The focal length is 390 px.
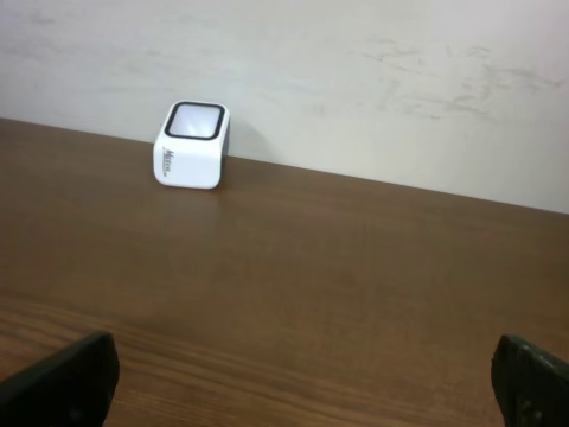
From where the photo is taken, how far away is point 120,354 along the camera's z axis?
296 millimetres

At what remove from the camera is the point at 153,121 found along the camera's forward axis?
0.659 m

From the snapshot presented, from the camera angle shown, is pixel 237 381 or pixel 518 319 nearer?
pixel 237 381

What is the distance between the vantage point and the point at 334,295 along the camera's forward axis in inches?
14.72

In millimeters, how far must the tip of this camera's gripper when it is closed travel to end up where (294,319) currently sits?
253

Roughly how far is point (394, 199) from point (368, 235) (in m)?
0.119

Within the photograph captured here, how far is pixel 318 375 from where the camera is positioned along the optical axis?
0.961 feet

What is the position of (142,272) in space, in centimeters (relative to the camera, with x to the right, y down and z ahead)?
(-13.8, 5.7, 38.2)

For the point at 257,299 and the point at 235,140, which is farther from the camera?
the point at 235,140

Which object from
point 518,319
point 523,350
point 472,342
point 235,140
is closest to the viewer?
point 523,350

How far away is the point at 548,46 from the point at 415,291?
0.381 meters

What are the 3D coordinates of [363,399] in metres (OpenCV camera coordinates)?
(0.058, 0.135, 0.277)

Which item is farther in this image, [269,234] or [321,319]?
[269,234]

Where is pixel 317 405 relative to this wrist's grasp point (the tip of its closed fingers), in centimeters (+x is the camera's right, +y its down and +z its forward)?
(1.9, 10.1, 17.6)

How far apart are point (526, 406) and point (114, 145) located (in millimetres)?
686

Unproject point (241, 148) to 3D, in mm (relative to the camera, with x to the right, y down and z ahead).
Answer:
(-71, -108, 649)

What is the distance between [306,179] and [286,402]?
385 mm

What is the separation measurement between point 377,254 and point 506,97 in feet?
1.005

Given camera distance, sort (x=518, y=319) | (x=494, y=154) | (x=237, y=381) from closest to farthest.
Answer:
(x=237, y=381) → (x=518, y=319) → (x=494, y=154)

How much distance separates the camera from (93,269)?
37.8 centimetres

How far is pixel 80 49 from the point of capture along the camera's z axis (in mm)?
625

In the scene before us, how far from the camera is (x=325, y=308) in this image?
356mm

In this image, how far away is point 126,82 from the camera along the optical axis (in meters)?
0.636

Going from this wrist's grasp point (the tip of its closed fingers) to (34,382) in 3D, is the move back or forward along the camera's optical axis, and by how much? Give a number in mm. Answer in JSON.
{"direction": "back", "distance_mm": 25}

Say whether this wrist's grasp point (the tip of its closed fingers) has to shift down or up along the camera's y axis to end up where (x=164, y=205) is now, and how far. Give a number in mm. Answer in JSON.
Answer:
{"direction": "up", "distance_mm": 44}

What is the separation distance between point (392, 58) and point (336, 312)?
37.4 cm

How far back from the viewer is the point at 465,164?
1.906ft
